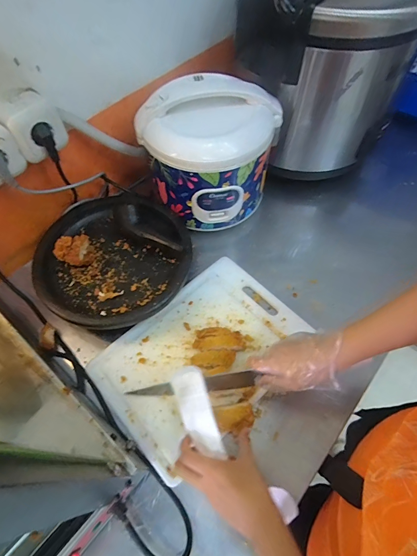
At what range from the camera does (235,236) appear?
71.4 cm

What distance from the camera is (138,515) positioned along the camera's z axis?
18.03 inches

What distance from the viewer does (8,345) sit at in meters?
0.42

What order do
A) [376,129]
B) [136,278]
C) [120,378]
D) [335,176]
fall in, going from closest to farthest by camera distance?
[120,378] → [136,278] → [376,129] → [335,176]

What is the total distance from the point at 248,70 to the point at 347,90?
0.626ft

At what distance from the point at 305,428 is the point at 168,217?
18.07 inches

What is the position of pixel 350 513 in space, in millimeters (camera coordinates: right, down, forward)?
(167, 277, 375)

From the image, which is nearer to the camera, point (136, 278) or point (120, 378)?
point (120, 378)

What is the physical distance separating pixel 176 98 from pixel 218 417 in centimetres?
53.6

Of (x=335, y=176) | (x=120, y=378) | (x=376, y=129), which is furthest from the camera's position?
(x=335, y=176)

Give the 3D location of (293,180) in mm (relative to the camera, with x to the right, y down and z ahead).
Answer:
(202, -231, 756)

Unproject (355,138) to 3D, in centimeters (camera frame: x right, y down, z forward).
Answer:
(31.6, -30.0, 68.6)

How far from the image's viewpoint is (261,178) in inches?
25.24

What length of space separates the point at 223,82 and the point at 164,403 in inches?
22.57

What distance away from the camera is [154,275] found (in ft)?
2.01

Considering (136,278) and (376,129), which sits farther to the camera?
(376,129)

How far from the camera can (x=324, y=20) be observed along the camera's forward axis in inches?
19.91

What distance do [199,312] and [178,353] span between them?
0.09 meters

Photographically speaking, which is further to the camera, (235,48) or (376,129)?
(376,129)

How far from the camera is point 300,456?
0.48 meters

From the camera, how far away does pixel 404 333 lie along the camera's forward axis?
368 mm

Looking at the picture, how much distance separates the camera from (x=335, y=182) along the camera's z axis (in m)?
0.77

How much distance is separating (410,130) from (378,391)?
3.289 feet
